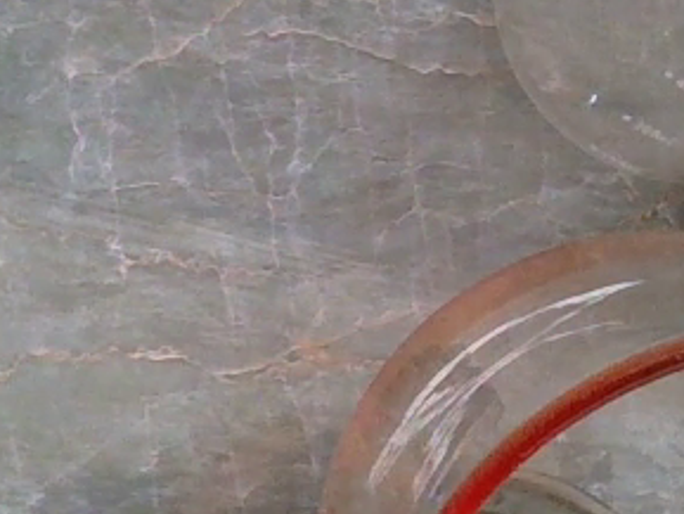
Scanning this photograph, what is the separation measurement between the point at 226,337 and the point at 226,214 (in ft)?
0.12

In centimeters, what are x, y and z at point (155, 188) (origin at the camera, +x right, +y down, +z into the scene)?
(-5.3, -1.9, 26.6)

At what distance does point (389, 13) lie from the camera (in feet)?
0.98

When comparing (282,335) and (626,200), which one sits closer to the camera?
(282,335)

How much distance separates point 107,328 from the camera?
0.25m

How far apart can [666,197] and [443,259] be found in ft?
0.27

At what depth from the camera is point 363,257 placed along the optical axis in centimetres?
27.6

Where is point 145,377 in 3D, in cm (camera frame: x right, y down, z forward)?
(-5.3, 3.3, 25.1)

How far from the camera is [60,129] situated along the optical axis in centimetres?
26.4

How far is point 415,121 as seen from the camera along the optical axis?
0.29 m

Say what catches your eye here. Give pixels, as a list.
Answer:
- glass vessel (640, 43)

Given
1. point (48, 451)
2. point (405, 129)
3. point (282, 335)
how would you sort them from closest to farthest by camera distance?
1. point (48, 451)
2. point (282, 335)
3. point (405, 129)

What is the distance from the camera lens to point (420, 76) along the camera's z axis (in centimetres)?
29.6

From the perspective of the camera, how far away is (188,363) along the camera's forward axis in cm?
25.5

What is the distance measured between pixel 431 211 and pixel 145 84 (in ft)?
0.30

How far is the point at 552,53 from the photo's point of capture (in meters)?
0.31

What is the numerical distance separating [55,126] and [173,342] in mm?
69

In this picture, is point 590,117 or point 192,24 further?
point 590,117
